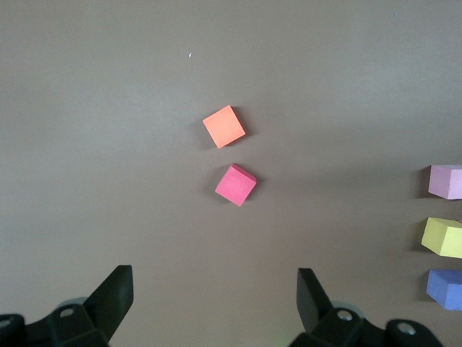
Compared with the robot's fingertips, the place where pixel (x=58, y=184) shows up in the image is higher.
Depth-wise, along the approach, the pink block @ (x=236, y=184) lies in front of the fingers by 39 cm.
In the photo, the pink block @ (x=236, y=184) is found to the right of the gripper.
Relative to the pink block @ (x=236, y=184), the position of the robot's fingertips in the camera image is lower.
